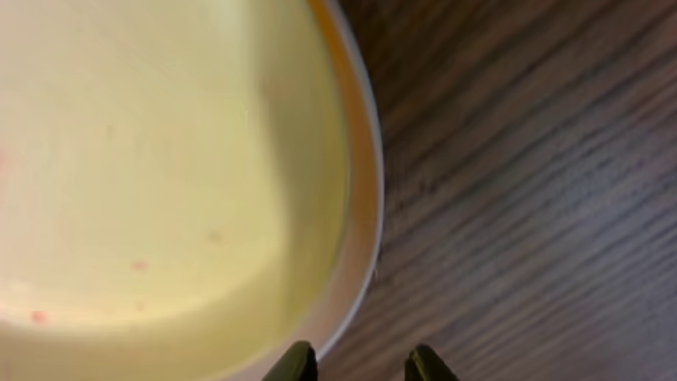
Looking through the camera, pixel (411, 166) is about 13.4 centimeters away.
Looking through the camera, pixel (591, 122) is about 12.2 centimeters away.
Looking through the camera, pixel (89, 301) is about 16.5 centimeters away.
Looking through the camera, pixel (21, 208) is about 15.0 centimeters away.
Looking through the camera, pixel (584, 300) is about 15.1 centimeters away.
Looking through the camera, pixel (307, 249) is about 14.4 centimeters away.
